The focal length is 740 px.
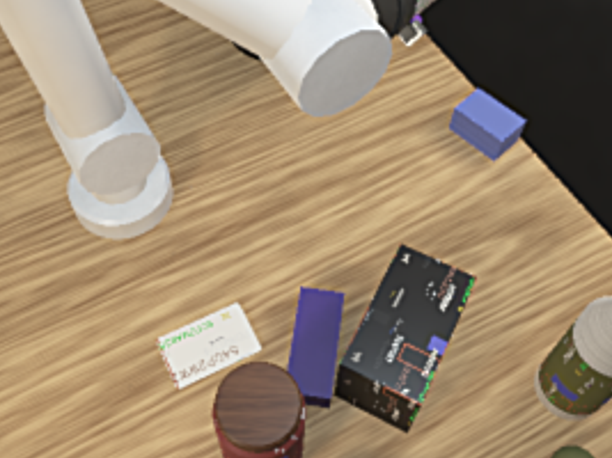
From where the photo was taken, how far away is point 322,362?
2.180ft

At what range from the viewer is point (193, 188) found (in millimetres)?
788

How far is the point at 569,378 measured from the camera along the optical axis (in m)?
0.62

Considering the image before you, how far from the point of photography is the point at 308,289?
701 mm

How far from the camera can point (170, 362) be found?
0.69 meters

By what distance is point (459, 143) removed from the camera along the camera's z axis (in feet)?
2.71

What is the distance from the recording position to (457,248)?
2.487ft

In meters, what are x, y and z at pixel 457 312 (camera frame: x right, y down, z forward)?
(0.126, 0.070, 0.633)

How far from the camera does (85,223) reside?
2.432 feet

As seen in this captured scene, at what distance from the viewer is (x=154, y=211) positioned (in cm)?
74.1
